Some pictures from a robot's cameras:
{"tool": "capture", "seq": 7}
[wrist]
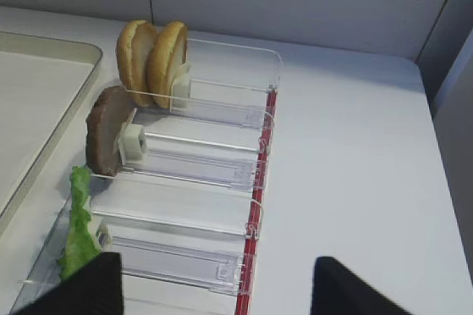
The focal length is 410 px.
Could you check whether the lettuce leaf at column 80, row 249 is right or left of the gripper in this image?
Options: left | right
left
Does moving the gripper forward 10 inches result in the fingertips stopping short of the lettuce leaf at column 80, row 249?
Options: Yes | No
No
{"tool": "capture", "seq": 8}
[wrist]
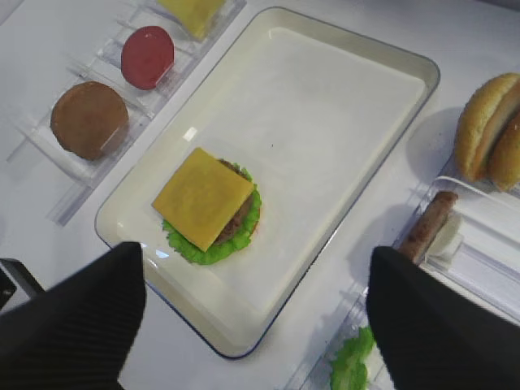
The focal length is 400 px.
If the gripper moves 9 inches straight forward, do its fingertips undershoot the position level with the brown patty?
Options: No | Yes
Yes
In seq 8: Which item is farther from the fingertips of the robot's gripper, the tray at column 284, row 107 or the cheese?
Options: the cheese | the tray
the tray
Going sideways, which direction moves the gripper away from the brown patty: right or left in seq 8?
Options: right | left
right
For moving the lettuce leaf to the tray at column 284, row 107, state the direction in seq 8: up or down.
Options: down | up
up
